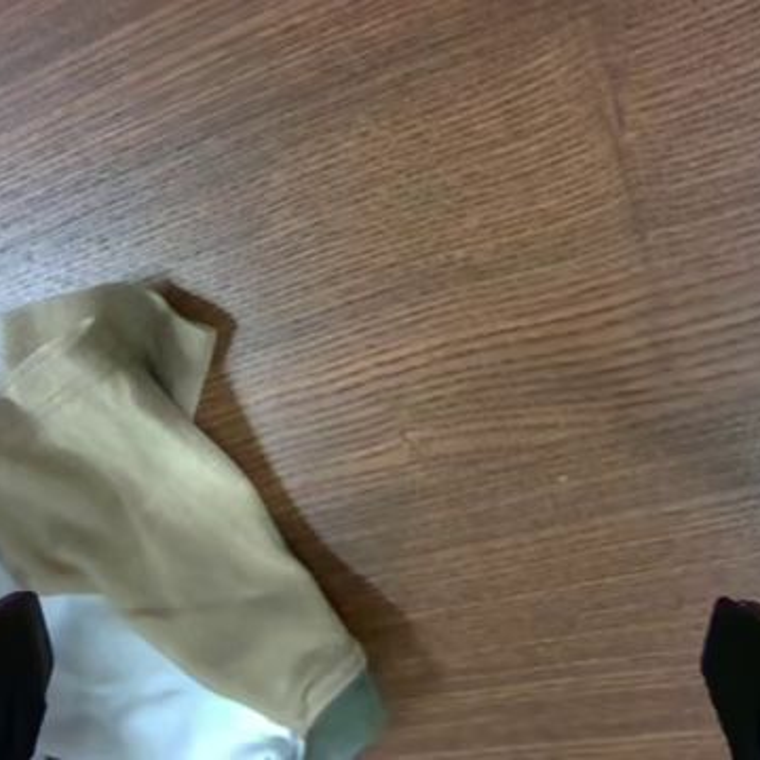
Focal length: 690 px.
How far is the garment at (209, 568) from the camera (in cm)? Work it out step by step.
Physical size: about 15.6 cm
Endpoints: (5, 322), (324, 707)
Apparent size = sqrt((324 - 5)^2 + (707 - 322)^2) = 500 px
Depth = focal length * physical size / apparent size = 690 * 15.6 / 500 = 21.5 cm
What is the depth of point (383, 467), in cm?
20.1
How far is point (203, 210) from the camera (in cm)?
19.9
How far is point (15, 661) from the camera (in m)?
0.09
